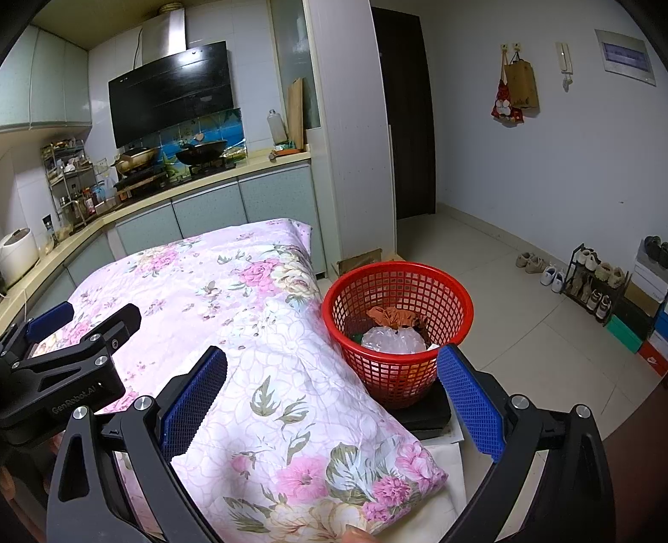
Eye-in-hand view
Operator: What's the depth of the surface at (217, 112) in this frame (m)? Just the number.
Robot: 1.319
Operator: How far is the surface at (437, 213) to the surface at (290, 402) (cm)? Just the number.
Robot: 255.1
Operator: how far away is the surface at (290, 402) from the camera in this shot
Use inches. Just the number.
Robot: 8.4
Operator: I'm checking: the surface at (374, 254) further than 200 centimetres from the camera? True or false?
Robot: False.
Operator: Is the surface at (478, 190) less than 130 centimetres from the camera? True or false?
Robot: False.
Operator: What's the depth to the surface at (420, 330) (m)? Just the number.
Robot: 0.409
